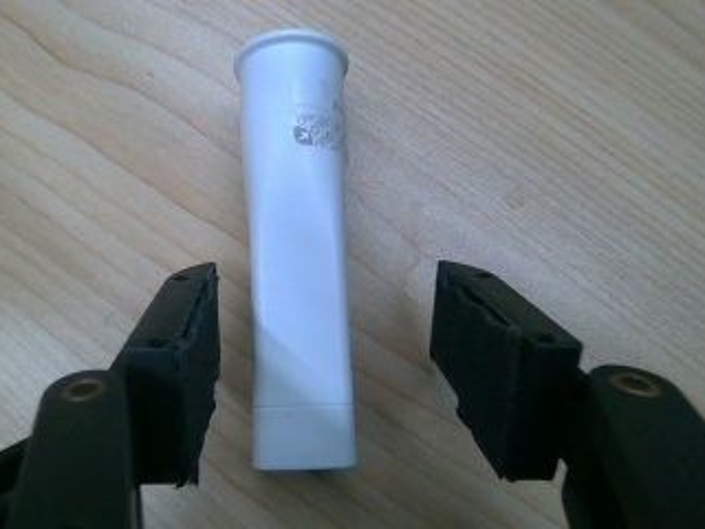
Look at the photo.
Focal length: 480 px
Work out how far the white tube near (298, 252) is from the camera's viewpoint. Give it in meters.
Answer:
That's 0.095 m.
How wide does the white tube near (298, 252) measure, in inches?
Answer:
0.7 in or so.
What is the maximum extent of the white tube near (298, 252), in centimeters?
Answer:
8.7 cm, roughly.
